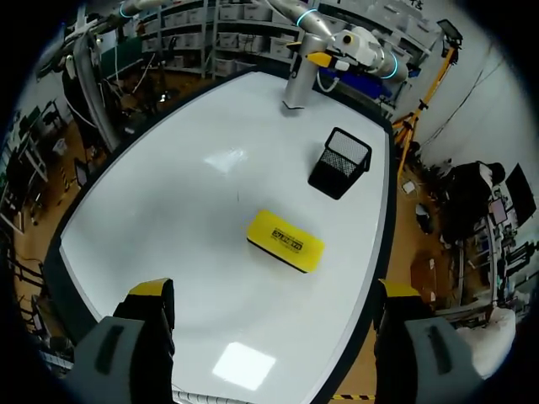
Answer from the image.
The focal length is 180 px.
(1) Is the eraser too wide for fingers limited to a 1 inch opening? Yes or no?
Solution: yes
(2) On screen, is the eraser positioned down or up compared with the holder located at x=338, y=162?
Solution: down
